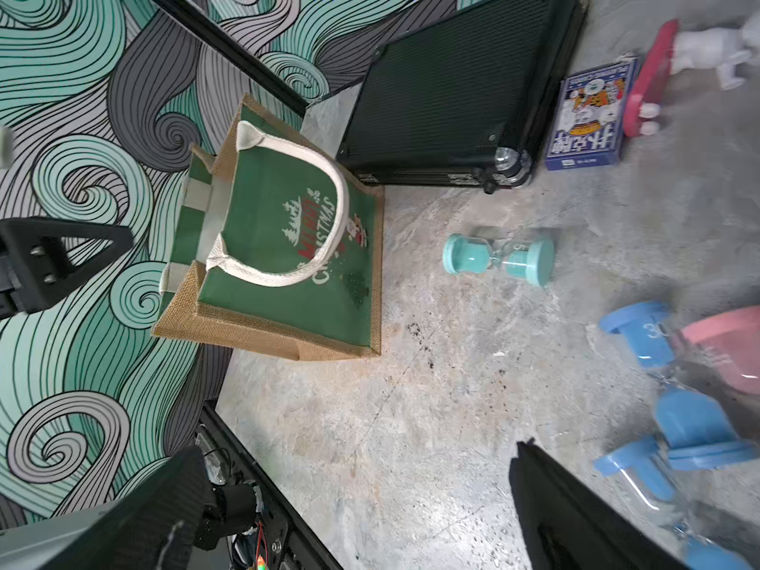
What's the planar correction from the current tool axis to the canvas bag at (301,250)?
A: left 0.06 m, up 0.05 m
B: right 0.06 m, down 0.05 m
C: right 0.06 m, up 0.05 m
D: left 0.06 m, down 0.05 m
D
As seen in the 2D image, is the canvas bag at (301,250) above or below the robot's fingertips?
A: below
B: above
B
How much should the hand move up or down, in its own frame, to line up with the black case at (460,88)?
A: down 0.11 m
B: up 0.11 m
B
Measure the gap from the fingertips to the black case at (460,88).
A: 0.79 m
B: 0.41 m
B
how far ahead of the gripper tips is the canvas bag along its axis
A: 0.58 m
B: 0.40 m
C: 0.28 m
C
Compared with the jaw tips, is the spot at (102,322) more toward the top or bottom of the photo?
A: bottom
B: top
B
